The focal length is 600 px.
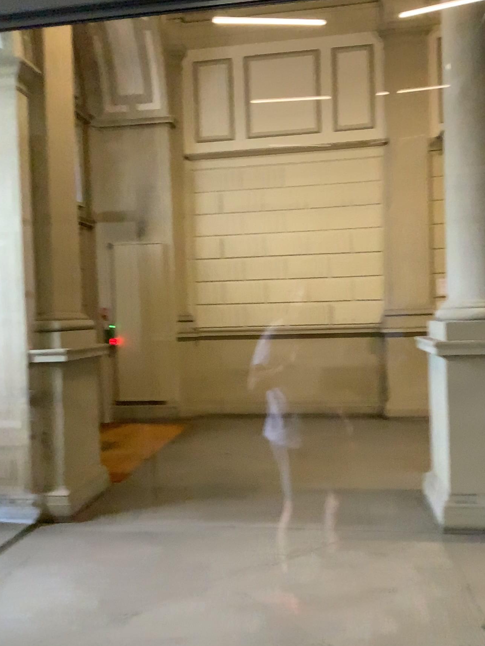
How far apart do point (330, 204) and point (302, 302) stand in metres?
0.24

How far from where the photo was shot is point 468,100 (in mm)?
4160

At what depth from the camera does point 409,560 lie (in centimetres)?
359

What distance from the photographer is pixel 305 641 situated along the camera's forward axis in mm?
2805

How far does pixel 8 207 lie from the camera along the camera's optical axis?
4.54m

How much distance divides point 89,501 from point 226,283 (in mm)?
3889

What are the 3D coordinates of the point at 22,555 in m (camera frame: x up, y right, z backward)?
(-1.52, -1.45, -3.91)

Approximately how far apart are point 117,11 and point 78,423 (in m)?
3.74

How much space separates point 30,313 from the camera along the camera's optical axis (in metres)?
4.63

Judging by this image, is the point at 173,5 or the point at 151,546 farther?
the point at 151,546

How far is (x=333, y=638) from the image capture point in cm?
282

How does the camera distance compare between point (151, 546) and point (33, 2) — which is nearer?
point (33, 2)

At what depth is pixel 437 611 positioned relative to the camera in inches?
120

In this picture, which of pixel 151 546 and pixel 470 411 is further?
pixel 151 546

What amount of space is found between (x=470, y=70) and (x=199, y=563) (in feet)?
12.4

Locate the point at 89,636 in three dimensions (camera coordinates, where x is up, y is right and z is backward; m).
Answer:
(-1.53, -0.75, -2.91)

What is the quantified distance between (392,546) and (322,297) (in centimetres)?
286

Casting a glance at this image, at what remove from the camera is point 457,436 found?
140cm

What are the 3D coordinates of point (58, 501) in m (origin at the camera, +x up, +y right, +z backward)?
(-1.38, -1.41, -4.59)

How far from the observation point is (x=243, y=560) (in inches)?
146

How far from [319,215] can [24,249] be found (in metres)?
3.63
